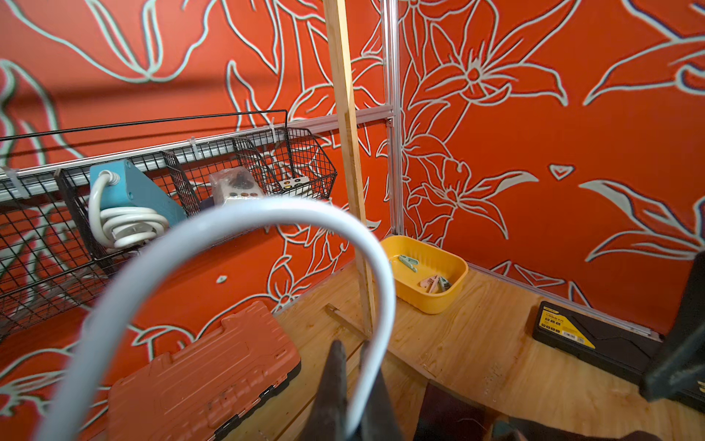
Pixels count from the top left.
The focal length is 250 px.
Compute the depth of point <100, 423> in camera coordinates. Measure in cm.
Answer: 42 cm
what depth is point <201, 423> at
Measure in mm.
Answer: 355 mm
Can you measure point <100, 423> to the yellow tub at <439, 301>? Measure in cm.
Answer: 64 cm
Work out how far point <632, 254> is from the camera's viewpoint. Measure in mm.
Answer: 501 mm
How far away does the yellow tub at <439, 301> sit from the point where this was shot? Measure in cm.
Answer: 53 cm
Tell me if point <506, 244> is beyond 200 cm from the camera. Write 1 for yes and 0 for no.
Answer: 0
